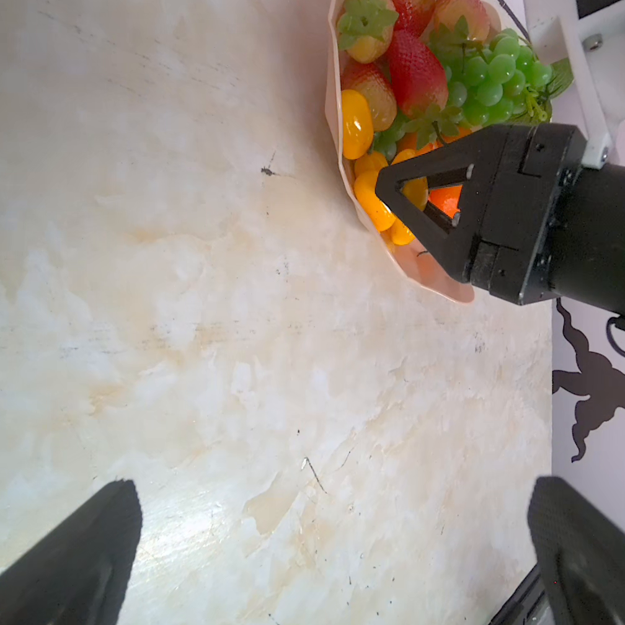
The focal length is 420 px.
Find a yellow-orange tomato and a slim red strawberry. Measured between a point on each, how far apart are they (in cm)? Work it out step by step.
Yellow-orange tomato: at (355, 108), depth: about 25.2 cm
Slim red strawberry: at (418, 72), depth: about 27.4 cm
Difference in the image plane: about 5.2 cm
Depth difference = 27.4 - 25.2 = 2.2 cm
Straight-line distance = sqrt(difference in the image plane^2 + depth difference^2) = sqrt(5.2^2 + 2.2^2) = 5.6 cm
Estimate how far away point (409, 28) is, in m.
0.29
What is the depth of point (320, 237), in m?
0.29
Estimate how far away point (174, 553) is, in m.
0.21
